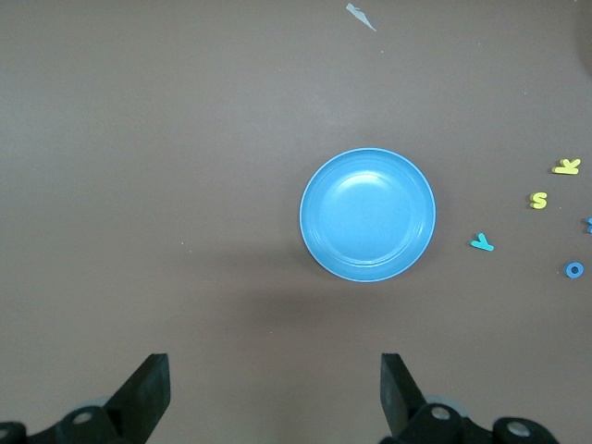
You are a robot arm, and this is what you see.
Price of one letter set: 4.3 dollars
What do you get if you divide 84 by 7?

Dividing 84 by 7 gives 12.

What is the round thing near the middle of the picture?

It is a blue plate.

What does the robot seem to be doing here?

It may be about to sort or move the small letters, perhaps onto the dish, though nothing is being held yet.

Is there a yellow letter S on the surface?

Yes, there is.

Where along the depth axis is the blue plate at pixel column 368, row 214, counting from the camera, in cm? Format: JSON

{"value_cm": 54.1}

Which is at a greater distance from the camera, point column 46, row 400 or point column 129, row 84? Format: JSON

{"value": "point column 46, row 400"}

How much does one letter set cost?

4.3 dollars

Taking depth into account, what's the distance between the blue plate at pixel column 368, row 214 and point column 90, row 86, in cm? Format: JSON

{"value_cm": 46.2}

